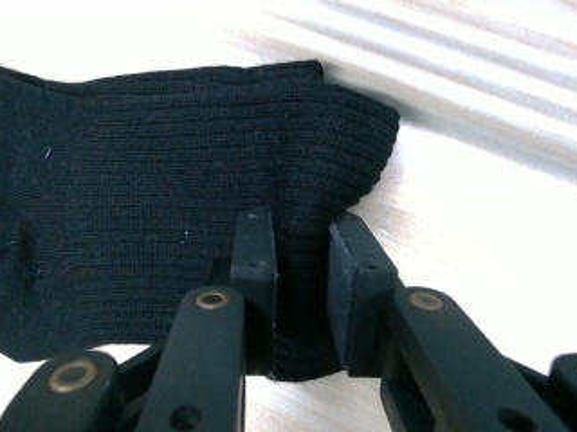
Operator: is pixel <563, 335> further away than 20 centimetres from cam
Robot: No.
